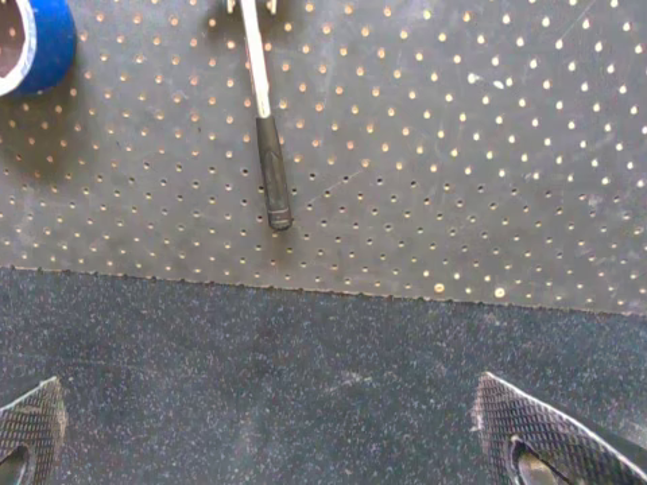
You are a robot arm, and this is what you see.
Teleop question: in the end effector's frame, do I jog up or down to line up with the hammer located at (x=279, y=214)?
In the end effector's frame, the vertical direction toward the hammer located at (x=279, y=214) is down.

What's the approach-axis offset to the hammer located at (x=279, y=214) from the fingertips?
To be level with the hammer located at (x=279, y=214), the gripper must still advance 9.3 in.

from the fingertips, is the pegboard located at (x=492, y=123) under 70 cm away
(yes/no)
yes

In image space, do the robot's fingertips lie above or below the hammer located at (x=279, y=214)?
In the picture, the robot's fingertips are below the hammer located at (x=279, y=214).

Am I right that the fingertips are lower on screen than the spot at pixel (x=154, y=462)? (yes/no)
No.

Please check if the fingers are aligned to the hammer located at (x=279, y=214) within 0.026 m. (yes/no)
no

